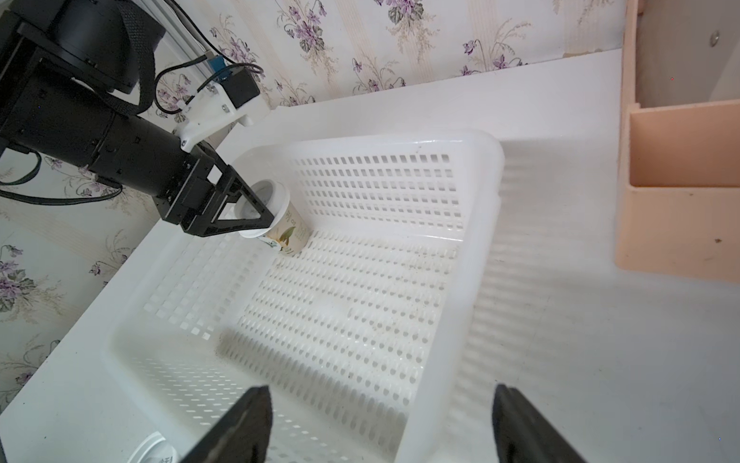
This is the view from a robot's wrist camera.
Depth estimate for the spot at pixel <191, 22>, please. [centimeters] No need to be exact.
69 cm
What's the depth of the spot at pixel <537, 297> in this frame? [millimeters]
266 mm
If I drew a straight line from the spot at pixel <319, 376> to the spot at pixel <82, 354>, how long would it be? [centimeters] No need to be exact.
48 cm
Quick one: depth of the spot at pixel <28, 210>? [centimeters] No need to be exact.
58 cm
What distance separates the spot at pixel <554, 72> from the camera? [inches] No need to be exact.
16 in
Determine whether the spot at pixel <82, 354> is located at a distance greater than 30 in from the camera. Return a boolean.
false
